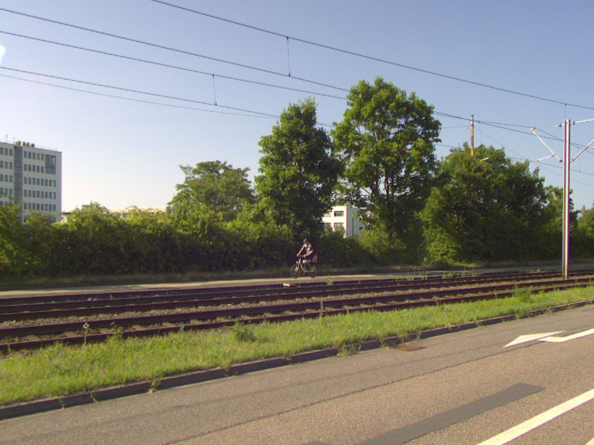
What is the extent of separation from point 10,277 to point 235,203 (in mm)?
57169

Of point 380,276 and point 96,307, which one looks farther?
point 380,276

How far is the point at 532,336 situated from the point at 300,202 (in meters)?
19.8

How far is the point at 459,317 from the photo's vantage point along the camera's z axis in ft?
33.1

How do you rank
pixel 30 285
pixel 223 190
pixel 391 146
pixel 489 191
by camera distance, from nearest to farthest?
pixel 30 285 < pixel 391 146 < pixel 489 191 < pixel 223 190

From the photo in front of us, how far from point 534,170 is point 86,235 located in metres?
35.9

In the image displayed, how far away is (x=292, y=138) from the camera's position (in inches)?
1070

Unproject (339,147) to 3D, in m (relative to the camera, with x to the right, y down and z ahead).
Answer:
(2.65, -4.54, 32.89)

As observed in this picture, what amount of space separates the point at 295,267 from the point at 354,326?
15.6 m

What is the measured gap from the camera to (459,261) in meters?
37.6

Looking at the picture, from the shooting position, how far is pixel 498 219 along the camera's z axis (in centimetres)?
4086

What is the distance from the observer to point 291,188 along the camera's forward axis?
27749mm

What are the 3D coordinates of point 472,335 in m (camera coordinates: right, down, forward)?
(3.01, 1.87, 8.98)

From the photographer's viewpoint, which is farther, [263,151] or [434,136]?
[434,136]

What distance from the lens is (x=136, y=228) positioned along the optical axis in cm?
2238

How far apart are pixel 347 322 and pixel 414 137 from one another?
23968mm

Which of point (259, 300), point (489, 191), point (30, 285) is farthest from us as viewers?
point (489, 191)

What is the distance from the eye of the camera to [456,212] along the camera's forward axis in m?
37.6

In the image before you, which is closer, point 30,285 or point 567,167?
point 30,285

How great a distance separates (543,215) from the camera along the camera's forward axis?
43.9 meters

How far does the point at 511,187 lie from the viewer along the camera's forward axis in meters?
42.0

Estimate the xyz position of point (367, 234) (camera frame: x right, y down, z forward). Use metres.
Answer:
(4.37, 0.77, 32.52)

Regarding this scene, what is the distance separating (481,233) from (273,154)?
1992 cm
